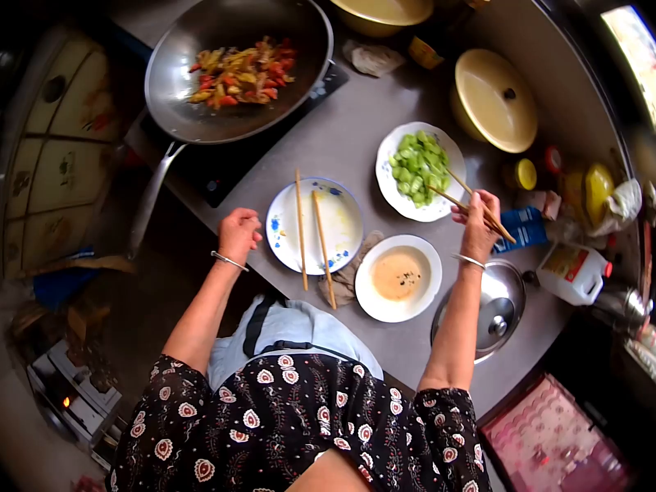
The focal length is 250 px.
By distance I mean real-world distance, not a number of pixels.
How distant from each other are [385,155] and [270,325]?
381 mm

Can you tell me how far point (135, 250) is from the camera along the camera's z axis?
1.075 feet

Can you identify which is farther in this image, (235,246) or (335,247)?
(335,247)

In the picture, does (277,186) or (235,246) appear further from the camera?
(277,186)

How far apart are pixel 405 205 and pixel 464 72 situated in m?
0.31

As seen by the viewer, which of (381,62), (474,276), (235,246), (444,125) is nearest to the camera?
(474,276)

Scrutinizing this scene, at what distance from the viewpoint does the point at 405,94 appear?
513 mm

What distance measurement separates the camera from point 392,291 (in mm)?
555

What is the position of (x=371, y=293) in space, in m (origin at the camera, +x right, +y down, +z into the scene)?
(0.090, 0.099, 0.521)

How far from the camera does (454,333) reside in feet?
1.09

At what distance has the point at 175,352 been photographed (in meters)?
0.29

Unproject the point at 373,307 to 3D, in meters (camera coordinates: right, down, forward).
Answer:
(0.096, 0.131, 0.523)

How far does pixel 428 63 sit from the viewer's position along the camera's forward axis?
0.40 metres

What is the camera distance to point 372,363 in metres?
0.42

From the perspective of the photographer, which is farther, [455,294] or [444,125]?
[444,125]

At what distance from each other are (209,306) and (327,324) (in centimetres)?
19.9

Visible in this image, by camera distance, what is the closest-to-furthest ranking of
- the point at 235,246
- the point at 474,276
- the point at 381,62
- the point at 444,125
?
the point at 474,276
the point at 235,246
the point at 381,62
the point at 444,125

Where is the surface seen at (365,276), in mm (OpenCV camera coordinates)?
(76, 61, 512)

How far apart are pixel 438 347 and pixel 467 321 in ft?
0.20

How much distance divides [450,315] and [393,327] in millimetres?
232

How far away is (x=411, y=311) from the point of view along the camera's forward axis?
1.748 ft

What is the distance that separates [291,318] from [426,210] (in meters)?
0.34

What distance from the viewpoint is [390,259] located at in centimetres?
53.2
